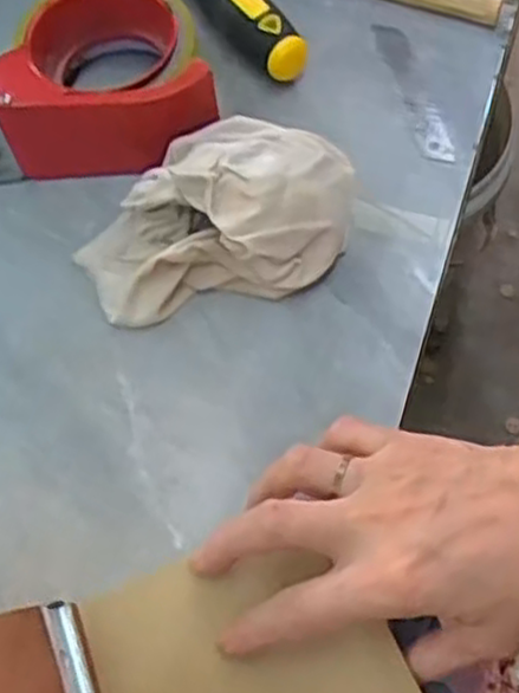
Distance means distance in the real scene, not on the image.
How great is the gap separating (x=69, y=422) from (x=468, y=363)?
34.19 inches

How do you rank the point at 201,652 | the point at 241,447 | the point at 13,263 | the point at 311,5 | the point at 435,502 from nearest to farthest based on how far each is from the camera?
the point at 435,502, the point at 201,652, the point at 241,447, the point at 13,263, the point at 311,5

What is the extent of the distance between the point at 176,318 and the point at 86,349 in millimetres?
48

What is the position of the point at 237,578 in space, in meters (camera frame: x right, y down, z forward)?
(-0.010, 0.105, 0.379)

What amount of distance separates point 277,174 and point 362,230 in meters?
0.057

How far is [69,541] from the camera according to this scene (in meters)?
0.404

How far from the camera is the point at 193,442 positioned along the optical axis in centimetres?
42.1

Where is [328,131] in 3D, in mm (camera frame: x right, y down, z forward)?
(41, -124, 510)

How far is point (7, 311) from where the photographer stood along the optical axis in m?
0.462

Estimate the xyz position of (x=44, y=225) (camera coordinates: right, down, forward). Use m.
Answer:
(-0.116, -0.064, 0.481)

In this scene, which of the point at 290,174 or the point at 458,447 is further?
the point at 290,174

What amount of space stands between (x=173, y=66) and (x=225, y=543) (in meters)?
0.249

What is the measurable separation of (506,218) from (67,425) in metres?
1.030

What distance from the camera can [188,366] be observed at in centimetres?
43.7

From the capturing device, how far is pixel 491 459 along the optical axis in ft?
1.150

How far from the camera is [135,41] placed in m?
0.506

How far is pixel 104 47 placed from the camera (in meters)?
0.509

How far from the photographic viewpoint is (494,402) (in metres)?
1.181

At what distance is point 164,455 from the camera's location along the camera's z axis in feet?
1.377

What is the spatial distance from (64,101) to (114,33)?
77 millimetres

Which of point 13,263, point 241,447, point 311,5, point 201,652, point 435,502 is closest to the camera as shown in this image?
point 435,502

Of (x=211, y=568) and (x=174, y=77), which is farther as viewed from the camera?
(x=174, y=77)

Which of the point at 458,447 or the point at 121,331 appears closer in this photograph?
the point at 458,447
